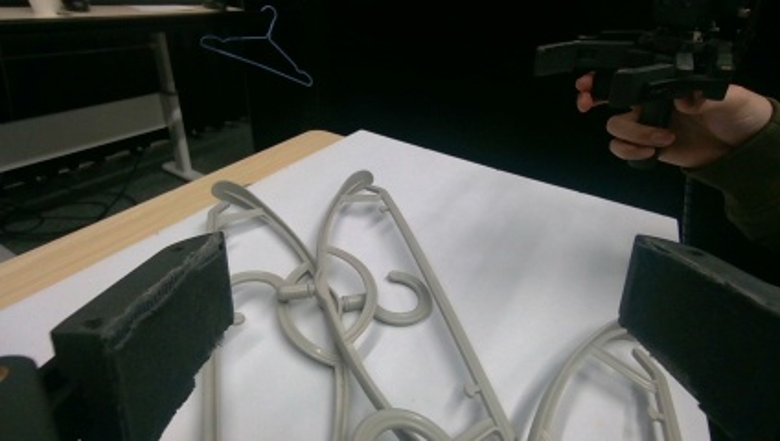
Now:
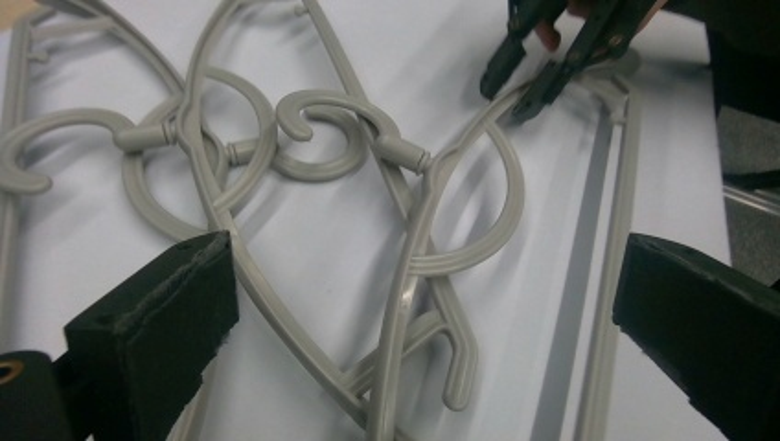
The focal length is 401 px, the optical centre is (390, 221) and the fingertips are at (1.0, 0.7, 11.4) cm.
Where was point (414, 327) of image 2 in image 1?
[473, 430]
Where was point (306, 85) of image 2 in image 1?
[387, 257]
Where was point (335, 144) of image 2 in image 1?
[411, 299]
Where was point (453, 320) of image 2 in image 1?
[501, 425]
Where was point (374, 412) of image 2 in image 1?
out of view
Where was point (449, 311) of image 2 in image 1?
[498, 418]
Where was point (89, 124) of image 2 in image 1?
[258, 281]
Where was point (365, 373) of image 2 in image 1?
out of view
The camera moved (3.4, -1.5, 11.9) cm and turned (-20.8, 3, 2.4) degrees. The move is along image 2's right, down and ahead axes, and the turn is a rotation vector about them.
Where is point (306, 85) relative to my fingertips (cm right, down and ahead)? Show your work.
Match in image 1: (387, 257)
Lens distortion: small
Corrected for the turn = (387, 257) rotated by (20.8, -3, -2.4) degrees = (364, 109)
Parallax in x = 364 − 306 = 58 px
Pixels from centre = 364 − 390 = -26 px
Depth = (focal length × move right − pixels from centre × move ahead) ÷ parallax = (401 × 3.4 − (-26) × 11.9) ÷ 58 = (1363.4 − (-309.4)) ÷ 58 = 1672.8 ÷ 58 = 28.8 cm
Right of the camera = (x − centre x) × depth ÷ focal length = (306 − 390) × 28.8 ÷ 401 = -6.0 cm
Down from the camera = (y − centre y) × depth ÷ focal length = (85 − 221) × 28.8 ÷ 401 = -9.8 cm
From the fingertips = (right, down, depth) − fingertips = (-6.0, -9.8, 28.8) − (1.0, 0.7, 11.4) = (-7.0, -10.5, 17.4) cm
Would closing now pinch that exact spot? no
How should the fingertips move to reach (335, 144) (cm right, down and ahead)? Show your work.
Match in image 1: (411, 299)
Lens distortion: small
Corrected for the turn = (411, 299) rotated by (20.8, -3, -2.4) degrees = (390, 151)
Parallax in x = 390 − 335 = 55 px
Pixels from centre = 390 − 390 = 0 px
Depth = (focal length × move right − pixels from centre × move ahead) ÷ parallax = (401 × 3.4 − 0 × 11.9) ÷ 55 = (1363.4 − 0) ÷ 55 = 1363.4 ÷ 55 = 24.8 cm
Right of the camera = (x − centre x) × depth ÷ focal length = (335 − 390) × 24.8 ÷ 401 = -3.4 cm
Down from the camera = (y − centre y) × depth ÷ focal length = (144 − 221) × 24.8 ÷ 401 = -4.8 cm
From the fingertips = (right, down, depth) − fingertips = (-3.4, -4.8, 24.8) − (1.0, 0.7, 11.4) = (-4.4, -5.5, 13.4) cm
Would closing now pinch that exact spot? no
